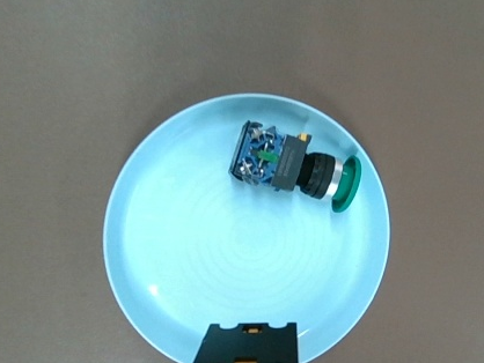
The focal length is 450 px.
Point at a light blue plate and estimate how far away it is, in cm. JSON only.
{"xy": [205, 249], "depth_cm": 29.6}
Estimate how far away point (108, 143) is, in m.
0.273
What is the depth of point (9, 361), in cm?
28.1
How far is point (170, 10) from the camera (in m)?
0.268
